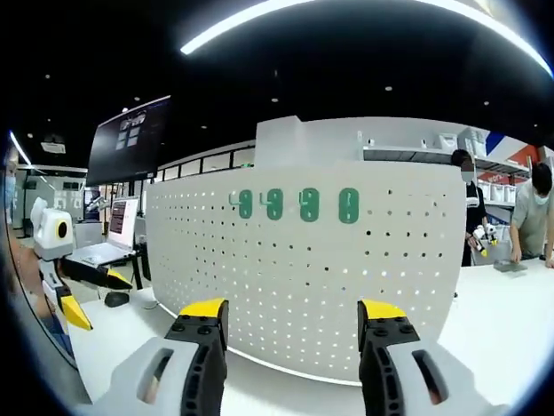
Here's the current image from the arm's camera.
Can you tell how far the pegboard at column 305, row 263 is from the camera?
Answer: 248 millimetres.
What's the distance from my viewpoint to the board at column 296, row 204?
Answer: 256 millimetres.
Say the depth of the point at column 150, row 143.
Answer: 589 millimetres.
Is the point at column 249, row 205 further away from the camera than the point at column 388, row 249?
Answer: Yep.
Report the depth value at the point at column 219, row 151.
Answer: 4160 millimetres.
At what distance from the camera does the point at column 134, row 156 appear?
Answer: 592 millimetres.
How far is the point at column 292, row 140 from me, looking through this camera?
Answer: 2809 millimetres.
How far does the point at column 257, row 361 lie from the point of view of this shot?
Answer: 285 millimetres.
